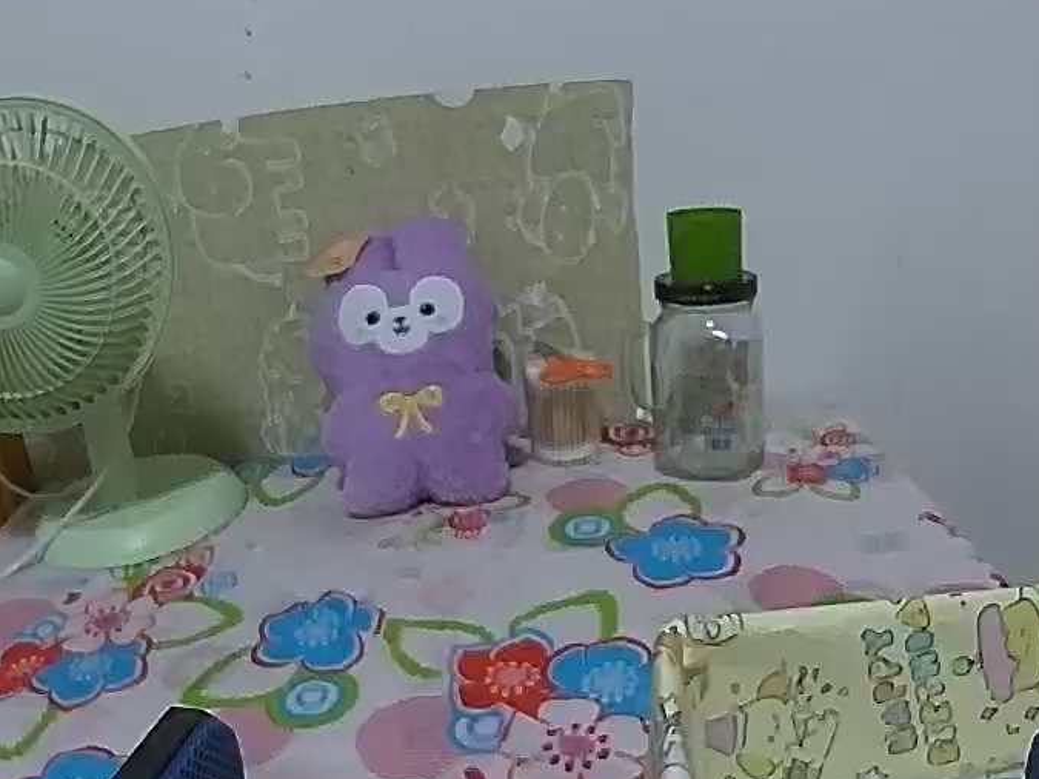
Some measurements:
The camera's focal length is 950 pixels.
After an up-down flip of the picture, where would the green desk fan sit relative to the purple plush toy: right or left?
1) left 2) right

1

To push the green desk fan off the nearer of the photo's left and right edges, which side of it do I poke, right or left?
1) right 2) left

1

